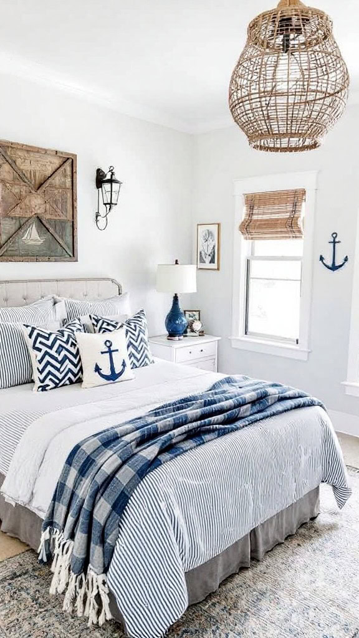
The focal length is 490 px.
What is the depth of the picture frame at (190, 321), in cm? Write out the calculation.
Opposite edges: (190, 309), (190, 333)
True size ~ 24.2 cm
Size in pixels = 333 - 309 = 24 px
Depth = focal length * true size / size in pixels = 490 * 24.2 / 24 = 494.1 cm
